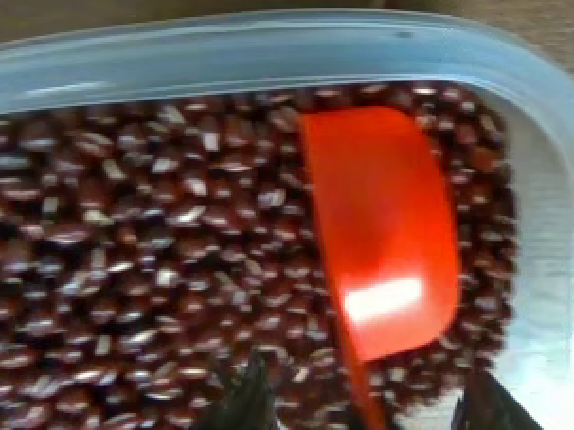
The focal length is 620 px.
**what's the gap in depth from the spot at [569, 125] to the spot at [391, 107]
In centimeters, please. Return JSON.**
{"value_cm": 3.2}

**From where this photo was taken, how far away is the spot at [455, 125]? In centimeters, please. Return JSON.**
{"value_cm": 13.7}

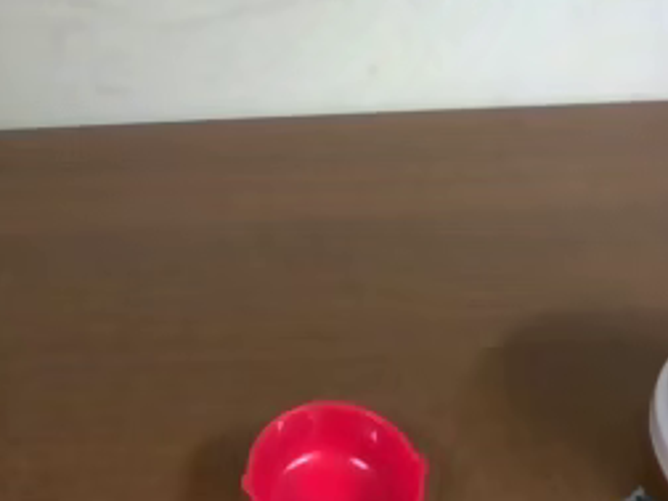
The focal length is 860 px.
**what's the gap in depth from the spot at [557, 351] to the spot at [250, 125]
In centimeters, please. Return JSON.**
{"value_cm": 21.2}

**From where this photo was taken, how far away is the spot at [433, 43]? In centimeters, please. Return JSON.**
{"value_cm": 63.1}

